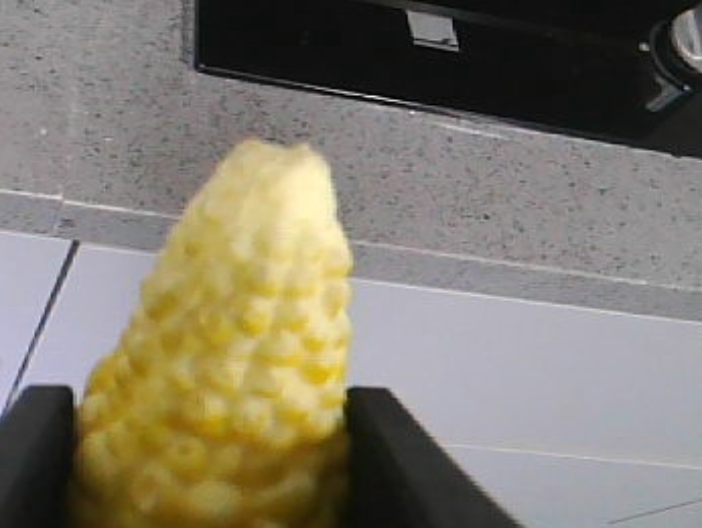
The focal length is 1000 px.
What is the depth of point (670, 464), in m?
0.950
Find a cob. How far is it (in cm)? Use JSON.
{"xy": [207, 480], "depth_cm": 10.0}
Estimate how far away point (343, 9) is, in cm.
56.7
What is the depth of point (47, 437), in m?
0.102
